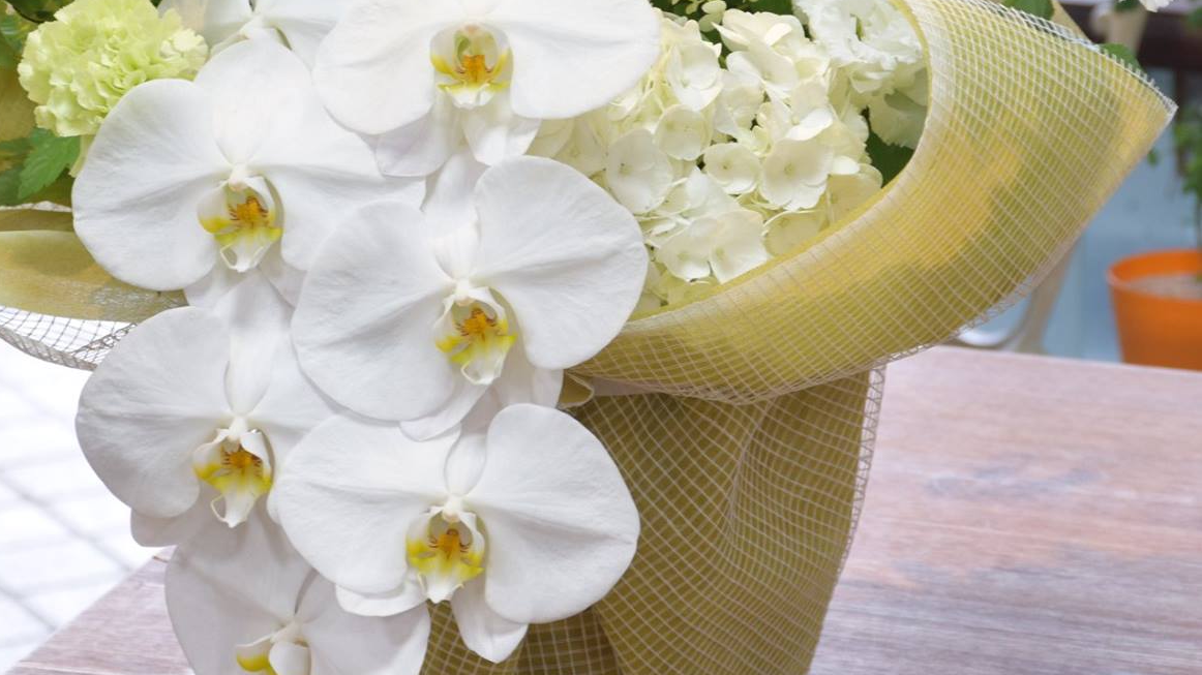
Q: What's the camera depth reading for the orchid bloom located at 463,520 (metres)? Digits only.
A: 0.947
Q: How far is the surface at 270,85 from the orchid bloom located at 463,520 (metres)? Digits only.
A: 0.138
Q: Measure the surface at 487,360 to the surface at 1,25, straight line. [metres] Digits only.
A: 0.191
Q: Camera-to-surface at 487,360 range (metres)? Digits only.
A: 0.950
Q: What's the distance from my viewpoint to the surface at 270,85 (metres)? Digits only.
A: 0.978
Q: Estimate how far from the lens the surface at 1,25 is. [metres] Digits only.
A: 1.025
